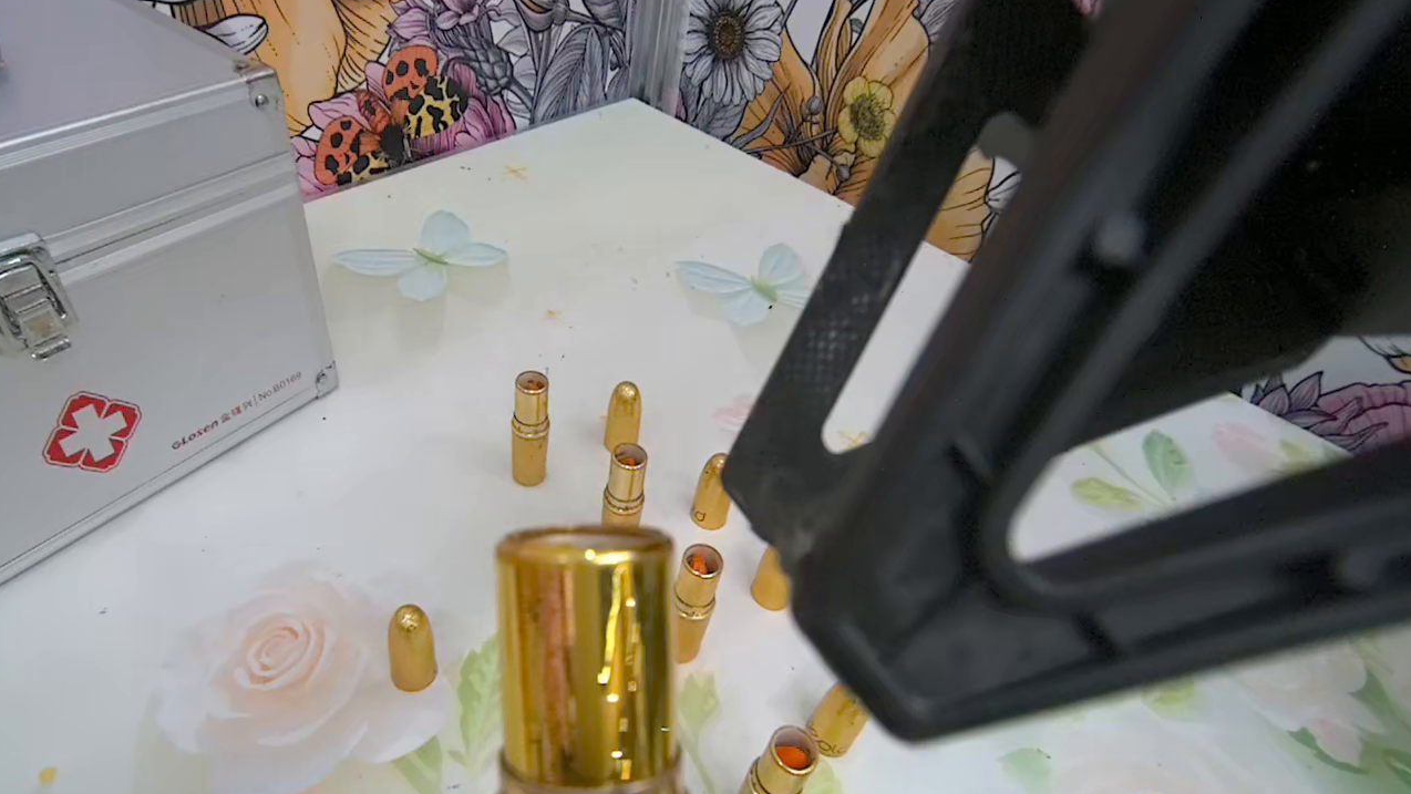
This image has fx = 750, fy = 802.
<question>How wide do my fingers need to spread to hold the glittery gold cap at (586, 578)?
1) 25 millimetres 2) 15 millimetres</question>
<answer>2)</answer>
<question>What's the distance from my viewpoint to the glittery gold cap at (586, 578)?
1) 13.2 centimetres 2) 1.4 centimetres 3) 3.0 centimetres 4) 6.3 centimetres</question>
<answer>4)</answer>
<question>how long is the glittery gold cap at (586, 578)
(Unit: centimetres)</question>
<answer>2.1 centimetres</answer>
